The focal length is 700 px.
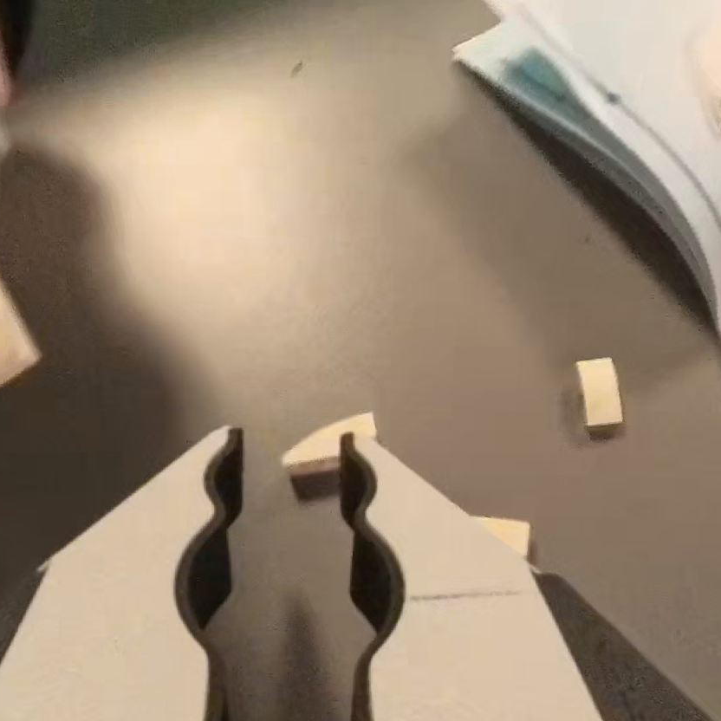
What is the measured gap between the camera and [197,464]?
11.6 cm

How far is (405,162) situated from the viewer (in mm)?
225

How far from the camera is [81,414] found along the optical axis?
19.1 cm

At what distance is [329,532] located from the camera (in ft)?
0.550

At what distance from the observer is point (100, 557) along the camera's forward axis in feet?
0.299

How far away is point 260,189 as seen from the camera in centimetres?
22.5

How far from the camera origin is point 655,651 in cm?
14.8

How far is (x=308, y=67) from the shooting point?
0.248 m

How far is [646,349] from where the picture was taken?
0.611ft
